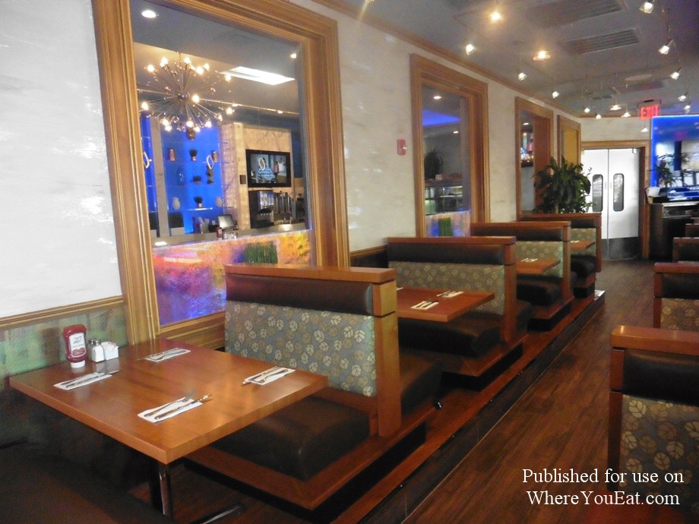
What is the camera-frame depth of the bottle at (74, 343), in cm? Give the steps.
Edge pixels: (74, 324), (76, 369)
True size parallel to the image plane ~ 20.4 cm
Size in the image = sqrt((76 - 74)**2 + (369 - 324)**2) = 45 px
Focal length ~ 480 px
Depth = focal length * true size / size in the image = 480 * 20.4 / 45 = 217.6 cm
